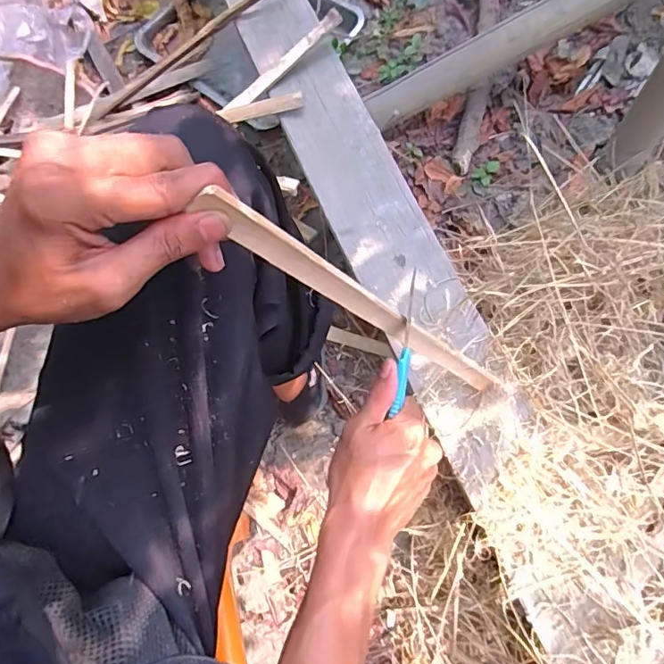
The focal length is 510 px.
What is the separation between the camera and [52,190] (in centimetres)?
19.1

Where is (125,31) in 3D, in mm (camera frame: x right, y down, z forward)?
(-445, -648, 1072)

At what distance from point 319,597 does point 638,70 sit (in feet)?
3.276

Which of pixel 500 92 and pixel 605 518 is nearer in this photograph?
pixel 605 518

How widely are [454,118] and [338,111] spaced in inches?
12.33

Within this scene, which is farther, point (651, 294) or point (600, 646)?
point (651, 294)

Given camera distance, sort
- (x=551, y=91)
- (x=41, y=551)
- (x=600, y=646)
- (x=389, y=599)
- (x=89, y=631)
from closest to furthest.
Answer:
(x=89, y=631), (x=41, y=551), (x=600, y=646), (x=389, y=599), (x=551, y=91)

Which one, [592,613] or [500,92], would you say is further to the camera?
[500,92]

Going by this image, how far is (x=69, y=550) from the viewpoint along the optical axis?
368mm

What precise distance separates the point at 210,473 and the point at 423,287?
0.353 meters

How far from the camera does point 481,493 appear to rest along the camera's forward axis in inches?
21.27

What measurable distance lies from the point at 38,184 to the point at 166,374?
0.526ft

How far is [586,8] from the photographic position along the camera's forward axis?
2.349 feet

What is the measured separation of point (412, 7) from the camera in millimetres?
967

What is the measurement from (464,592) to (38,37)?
1210mm

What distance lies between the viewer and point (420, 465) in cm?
37.4

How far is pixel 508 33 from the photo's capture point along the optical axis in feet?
2.470

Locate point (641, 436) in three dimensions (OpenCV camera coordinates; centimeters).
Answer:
(37.6, 12.7, 61.8)

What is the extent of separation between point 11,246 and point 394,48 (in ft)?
2.997

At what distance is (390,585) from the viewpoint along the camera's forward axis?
66.3 centimetres

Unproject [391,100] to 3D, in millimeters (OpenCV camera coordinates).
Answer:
(99, -388, 832)

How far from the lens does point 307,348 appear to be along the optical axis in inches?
20.89

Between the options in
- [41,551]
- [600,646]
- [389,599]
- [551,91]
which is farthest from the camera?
[551,91]
